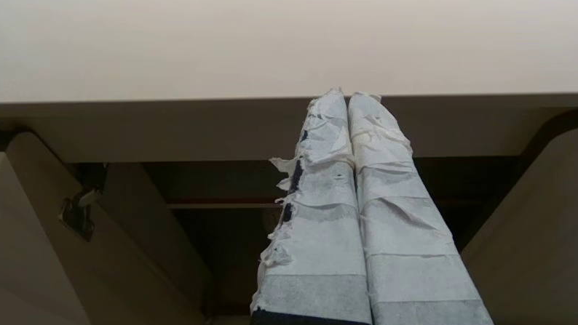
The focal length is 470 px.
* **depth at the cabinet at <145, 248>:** 580 mm
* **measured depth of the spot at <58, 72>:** 309 mm
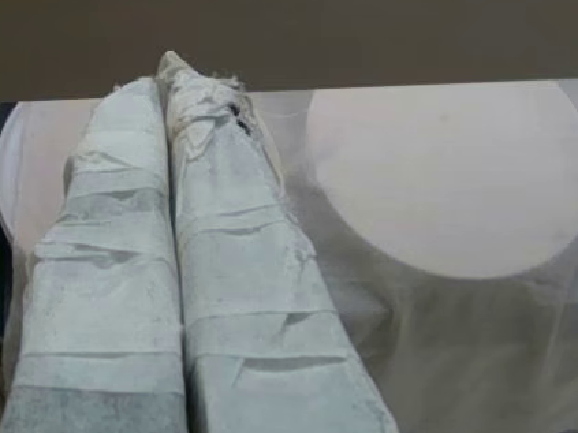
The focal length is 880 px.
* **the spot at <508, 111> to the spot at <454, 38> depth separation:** 407 mm
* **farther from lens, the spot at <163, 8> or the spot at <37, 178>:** the spot at <37, 178>
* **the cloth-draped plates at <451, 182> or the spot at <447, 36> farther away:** the cloth-draped plates at <451, 182>
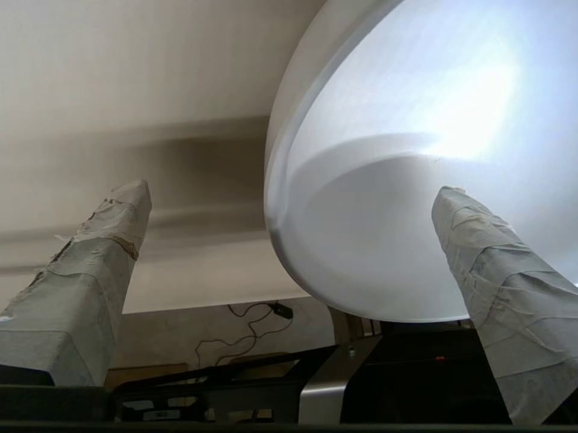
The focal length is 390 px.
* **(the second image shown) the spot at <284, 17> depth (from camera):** 348 mm
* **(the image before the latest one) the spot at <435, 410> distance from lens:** 868 mm
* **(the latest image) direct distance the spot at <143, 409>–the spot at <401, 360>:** 298 mm
